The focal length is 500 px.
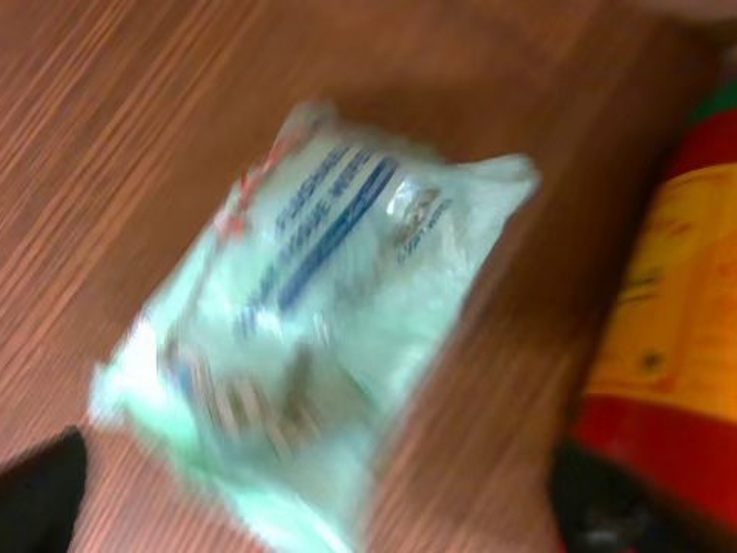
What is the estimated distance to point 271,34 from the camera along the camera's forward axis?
0.177 m

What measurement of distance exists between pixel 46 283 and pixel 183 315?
0.050 metres

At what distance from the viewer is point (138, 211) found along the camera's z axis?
0.163m

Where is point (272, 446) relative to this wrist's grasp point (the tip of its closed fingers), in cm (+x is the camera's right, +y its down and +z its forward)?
(-2.0, 1.8, 5.9)

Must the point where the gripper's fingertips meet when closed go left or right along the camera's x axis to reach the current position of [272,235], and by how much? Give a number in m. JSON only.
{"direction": "left", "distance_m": 0.021}

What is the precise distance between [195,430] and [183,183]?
8.3cm

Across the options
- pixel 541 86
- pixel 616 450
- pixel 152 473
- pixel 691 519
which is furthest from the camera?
pixel 541 86

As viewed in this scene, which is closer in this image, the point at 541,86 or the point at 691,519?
the point at 691,519

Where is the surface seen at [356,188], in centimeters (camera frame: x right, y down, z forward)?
(-0.4, -2.8, 15.9)

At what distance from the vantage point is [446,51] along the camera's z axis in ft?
0.609

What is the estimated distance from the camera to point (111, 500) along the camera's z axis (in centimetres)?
15.0

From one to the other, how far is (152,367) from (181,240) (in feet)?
0.143

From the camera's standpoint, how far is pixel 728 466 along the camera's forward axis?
0.118m

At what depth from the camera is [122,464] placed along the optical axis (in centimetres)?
15.1

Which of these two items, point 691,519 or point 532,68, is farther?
point 532,68

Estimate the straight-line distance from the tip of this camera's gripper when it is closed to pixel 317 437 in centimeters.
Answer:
6.4

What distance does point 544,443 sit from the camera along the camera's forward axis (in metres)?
0.171

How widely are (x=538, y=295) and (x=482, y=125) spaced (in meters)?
0.063

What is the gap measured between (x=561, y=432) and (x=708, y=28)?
159 mm

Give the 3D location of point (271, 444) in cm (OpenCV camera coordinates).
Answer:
(-3.1, 5.2, 15.3)

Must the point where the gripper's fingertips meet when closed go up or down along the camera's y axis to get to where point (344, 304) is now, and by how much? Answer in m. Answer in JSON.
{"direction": "up", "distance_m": 0.026}

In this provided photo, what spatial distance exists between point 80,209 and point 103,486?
0.300 feet

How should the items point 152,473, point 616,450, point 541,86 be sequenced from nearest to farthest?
point 616,450
point 152,473
point 541,86

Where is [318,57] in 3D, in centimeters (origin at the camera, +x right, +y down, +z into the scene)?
(-1.8, -7.9, 17.9)

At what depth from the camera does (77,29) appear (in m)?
0.168

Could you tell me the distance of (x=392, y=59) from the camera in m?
0.182
